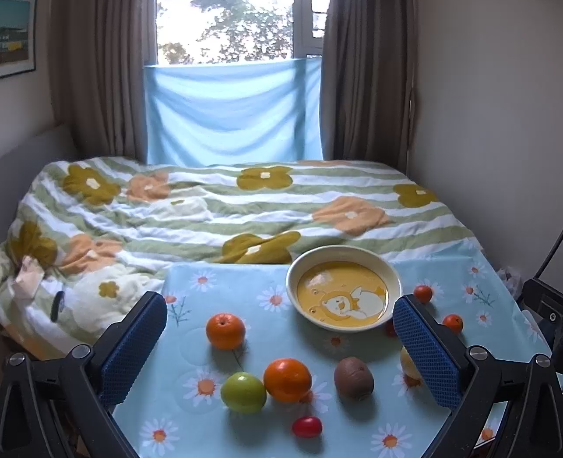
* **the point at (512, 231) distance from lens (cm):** 76.3
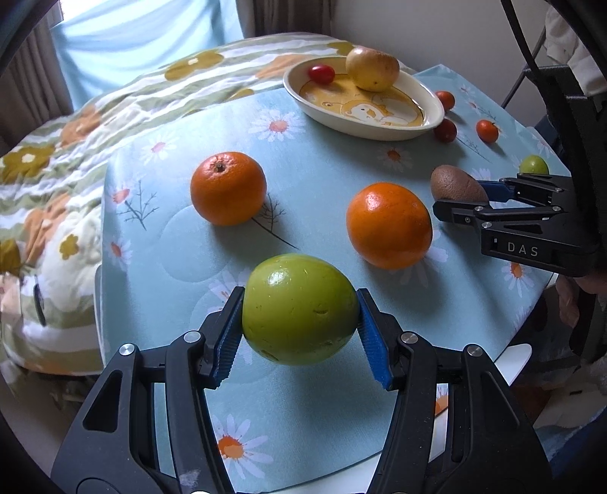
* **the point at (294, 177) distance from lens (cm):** 20.1
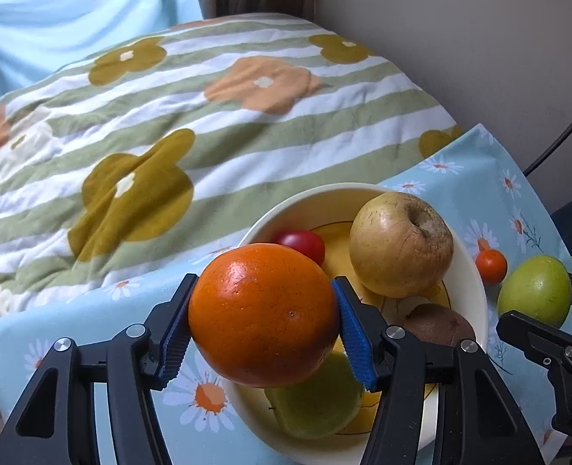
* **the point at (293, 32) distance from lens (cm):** 76.1
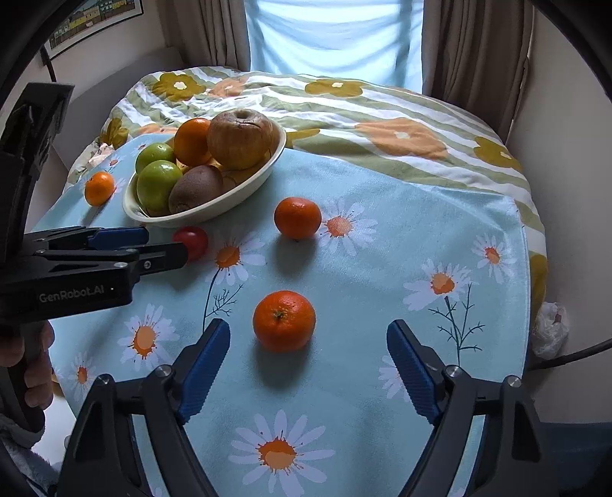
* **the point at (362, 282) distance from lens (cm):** 16.9
